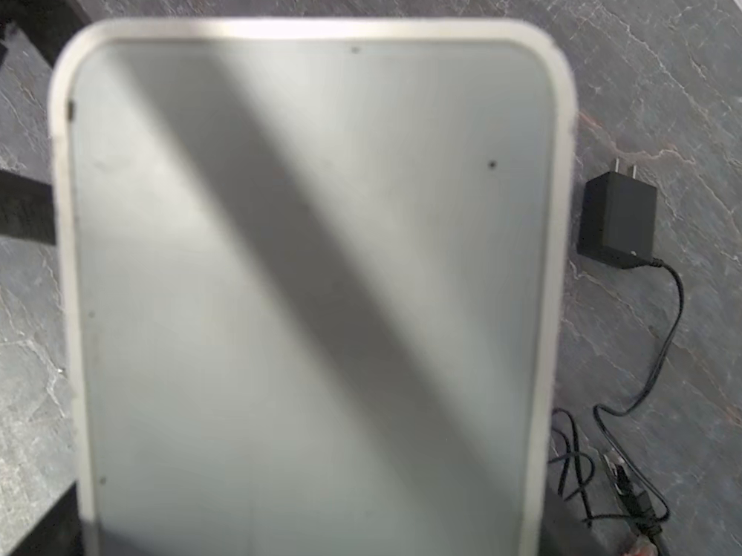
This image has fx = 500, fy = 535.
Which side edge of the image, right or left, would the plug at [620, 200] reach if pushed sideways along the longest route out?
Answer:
left
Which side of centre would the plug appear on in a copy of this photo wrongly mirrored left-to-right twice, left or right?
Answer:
right
